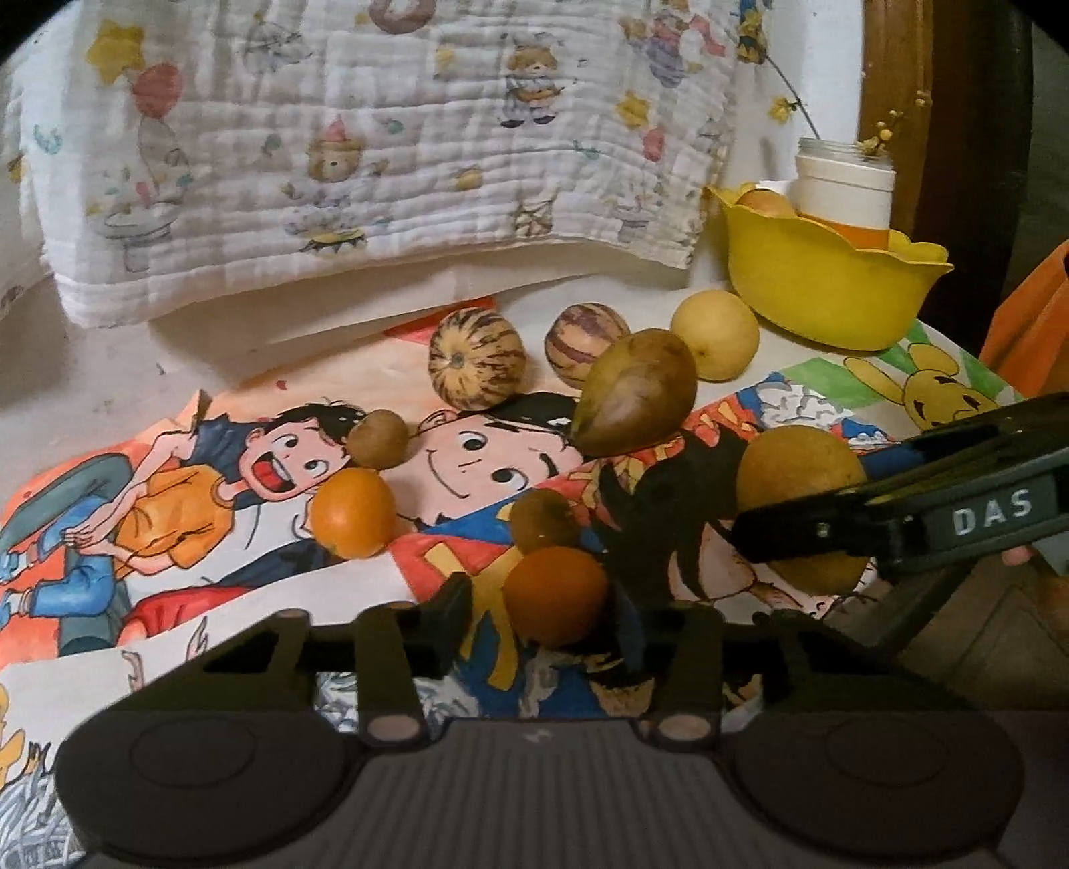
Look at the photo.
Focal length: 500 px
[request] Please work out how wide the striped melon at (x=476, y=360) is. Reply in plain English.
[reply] Width-wise, the striped melon at (x=476, y=360) comes in at 50 mm.
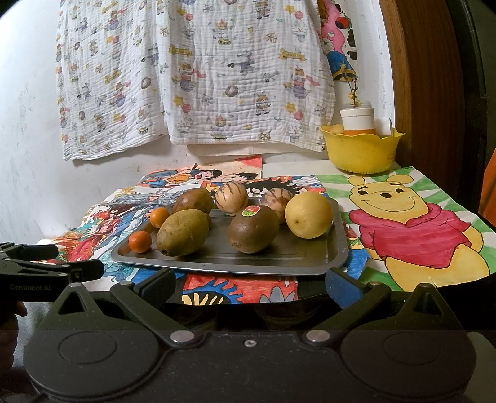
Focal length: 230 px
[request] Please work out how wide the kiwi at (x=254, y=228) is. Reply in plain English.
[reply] Width-wise, the kiwi at (x=254, y=228) comes in at 59 mm.
